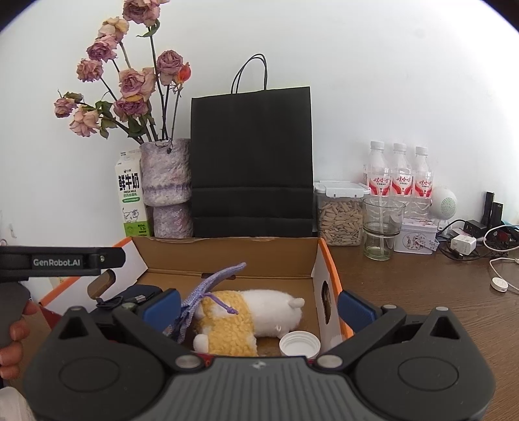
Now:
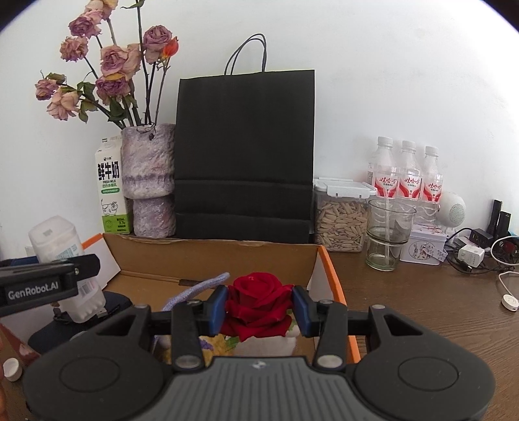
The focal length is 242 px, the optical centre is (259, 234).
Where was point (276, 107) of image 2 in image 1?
[278, 121]
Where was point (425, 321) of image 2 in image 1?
[416, 300]
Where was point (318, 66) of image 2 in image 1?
[314, 79]
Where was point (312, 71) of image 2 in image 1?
[308, 88]
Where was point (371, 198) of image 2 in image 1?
[365, 196]
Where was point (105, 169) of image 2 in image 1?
[126, 180]
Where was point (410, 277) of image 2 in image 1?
[403, 265]
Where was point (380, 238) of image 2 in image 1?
[375, 232]
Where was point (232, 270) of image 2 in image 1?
[247, 261]
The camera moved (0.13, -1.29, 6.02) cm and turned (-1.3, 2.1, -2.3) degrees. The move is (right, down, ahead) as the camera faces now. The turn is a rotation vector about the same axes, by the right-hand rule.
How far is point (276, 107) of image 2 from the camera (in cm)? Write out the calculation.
Same point in image 1: (278, 121)
Lens distortion: too large to triangulate
Estimated depth ~ 36.0 cm
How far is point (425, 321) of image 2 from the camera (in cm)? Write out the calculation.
Same point in image 1: (416, 300)
Lens distortion: too large to triangulate
Estimated depth ~ 24.2 cm
